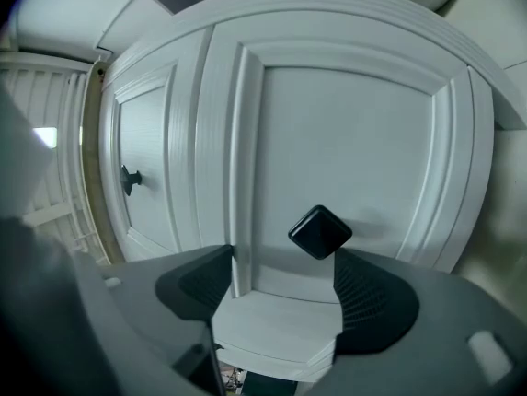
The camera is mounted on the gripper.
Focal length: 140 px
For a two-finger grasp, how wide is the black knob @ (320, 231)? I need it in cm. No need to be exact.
3 centimeters.
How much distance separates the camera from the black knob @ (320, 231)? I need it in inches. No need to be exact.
3 inches.
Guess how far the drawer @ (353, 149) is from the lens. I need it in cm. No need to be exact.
7 centimeters.
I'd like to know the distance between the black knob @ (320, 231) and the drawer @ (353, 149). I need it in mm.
51 millimeters.
